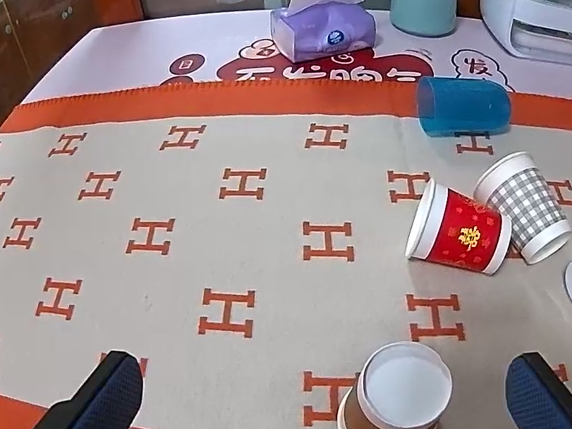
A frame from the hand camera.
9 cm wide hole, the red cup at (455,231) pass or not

Yep.

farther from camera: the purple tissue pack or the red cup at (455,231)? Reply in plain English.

The purple tissue pack.

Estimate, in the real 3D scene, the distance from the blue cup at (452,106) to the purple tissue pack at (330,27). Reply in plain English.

About 23.9 cm, straight-line.

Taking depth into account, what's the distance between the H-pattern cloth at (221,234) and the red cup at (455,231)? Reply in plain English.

It's about 21.2 cm.

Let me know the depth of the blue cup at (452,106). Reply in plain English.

Roughly 45.0 cm from the viewpoint.

